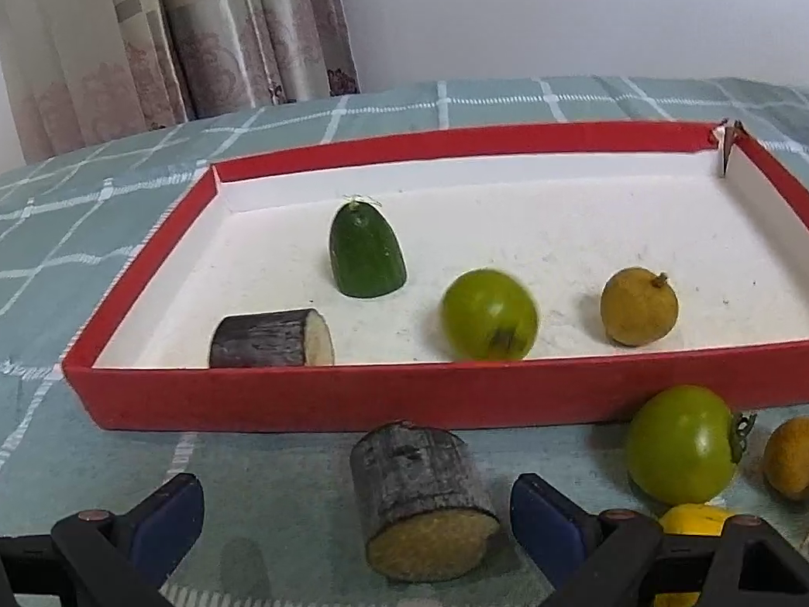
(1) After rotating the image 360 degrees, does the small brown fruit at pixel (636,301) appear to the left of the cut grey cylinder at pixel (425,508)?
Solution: no
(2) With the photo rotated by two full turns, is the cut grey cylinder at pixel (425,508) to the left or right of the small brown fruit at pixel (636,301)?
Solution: left
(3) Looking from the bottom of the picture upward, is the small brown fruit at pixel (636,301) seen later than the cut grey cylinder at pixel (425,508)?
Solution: yes
